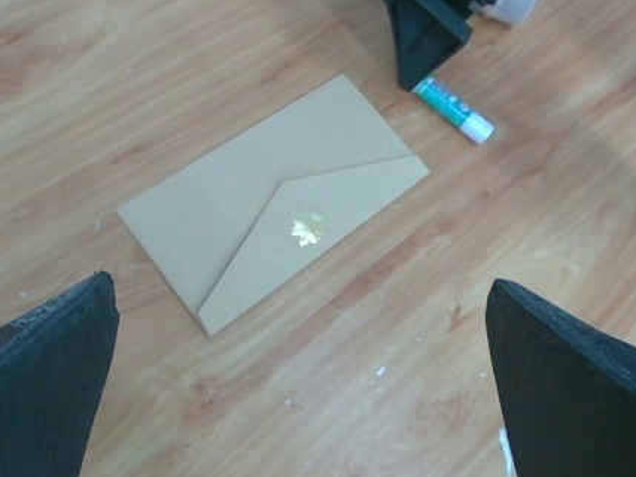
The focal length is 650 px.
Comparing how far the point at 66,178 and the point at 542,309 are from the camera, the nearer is the point at 542,309.
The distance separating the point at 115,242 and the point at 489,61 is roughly 14.4 in.
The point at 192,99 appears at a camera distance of 19.2 in.
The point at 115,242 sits 17.1 in from the camera.
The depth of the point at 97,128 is 18.0 in.
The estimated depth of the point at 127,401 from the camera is 15.8 in.
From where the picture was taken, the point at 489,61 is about 23.0 in away.
